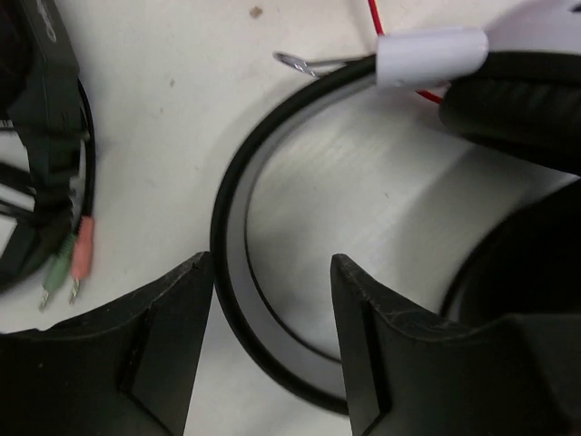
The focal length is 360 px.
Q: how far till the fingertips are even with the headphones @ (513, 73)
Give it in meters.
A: around 0.026 meters
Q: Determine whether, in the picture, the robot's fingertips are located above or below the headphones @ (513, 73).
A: below
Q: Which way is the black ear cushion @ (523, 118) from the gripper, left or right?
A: right
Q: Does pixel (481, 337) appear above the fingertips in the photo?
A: no
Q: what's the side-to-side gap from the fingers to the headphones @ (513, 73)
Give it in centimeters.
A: right by 7.8 centimeters
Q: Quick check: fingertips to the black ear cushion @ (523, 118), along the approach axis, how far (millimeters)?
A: around 14 millimeters
